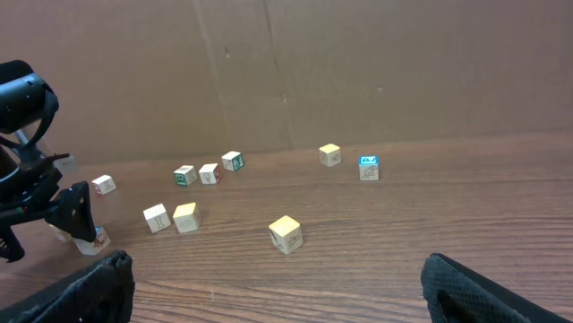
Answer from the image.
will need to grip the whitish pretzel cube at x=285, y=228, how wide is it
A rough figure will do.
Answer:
4 cm
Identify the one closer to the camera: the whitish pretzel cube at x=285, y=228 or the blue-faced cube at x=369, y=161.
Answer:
the whitish pretzel cube
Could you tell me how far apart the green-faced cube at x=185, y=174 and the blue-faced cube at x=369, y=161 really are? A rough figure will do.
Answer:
34 cm
